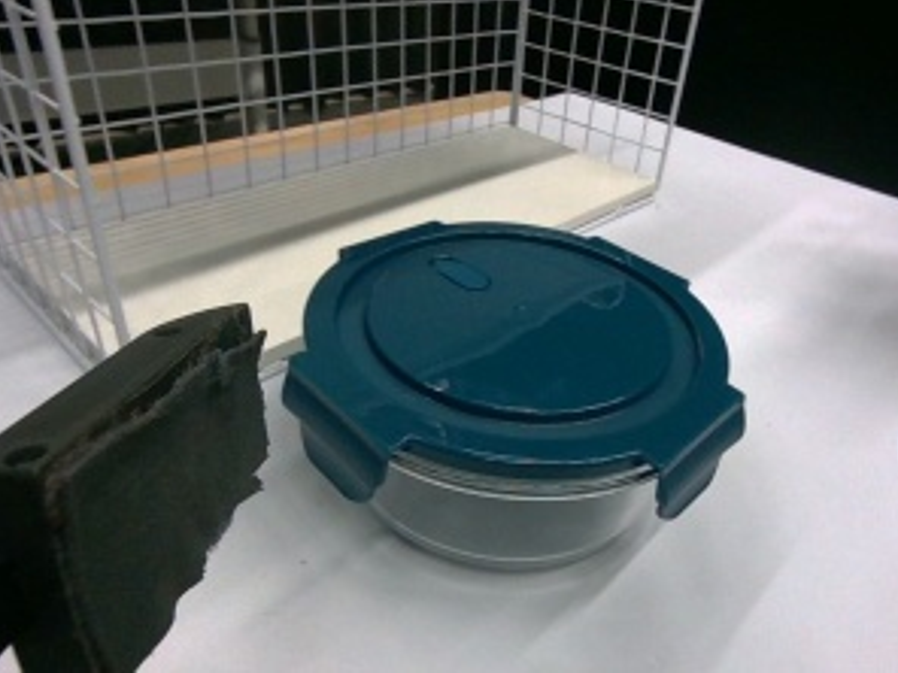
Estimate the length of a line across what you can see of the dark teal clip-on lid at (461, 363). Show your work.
Physical span: about 13.7 cm
Endpoints: (300, 354), (727, 378)
Span in pixels = sqrt((727 - 300)^2 + (378 - 354)^2) = 428 px
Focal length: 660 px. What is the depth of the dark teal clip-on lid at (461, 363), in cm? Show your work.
Distance = focal length * physical span / span in pixels = 660 * 13.7 / 428 = 21.1 cm
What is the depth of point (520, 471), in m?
0.18
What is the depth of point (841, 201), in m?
0.58
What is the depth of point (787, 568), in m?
0.24
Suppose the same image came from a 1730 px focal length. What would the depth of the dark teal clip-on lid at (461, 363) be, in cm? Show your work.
Distance = focal length * physical span / span in pixels = 1730 * 13.7 / 428 = 55.4 cm
